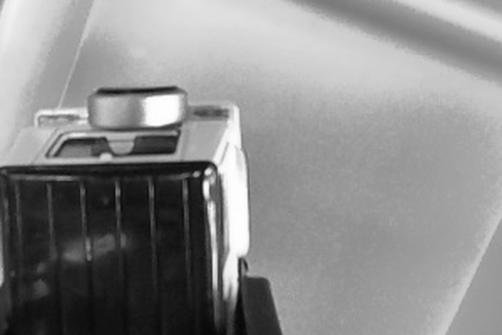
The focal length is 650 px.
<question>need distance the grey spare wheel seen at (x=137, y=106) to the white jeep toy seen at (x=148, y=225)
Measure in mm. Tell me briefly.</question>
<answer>Somewhere around 31 mm.</answer>
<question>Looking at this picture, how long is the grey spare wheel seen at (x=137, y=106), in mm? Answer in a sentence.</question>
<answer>I'd put the grey spare wheel seen at (x=137, y=106) at 23 mm.</answer>
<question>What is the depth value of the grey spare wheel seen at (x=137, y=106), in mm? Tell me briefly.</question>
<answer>Maybe 144 mm.</answer>
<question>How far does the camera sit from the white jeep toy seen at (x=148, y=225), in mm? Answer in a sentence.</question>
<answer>It's about 122 mm away.</answer>
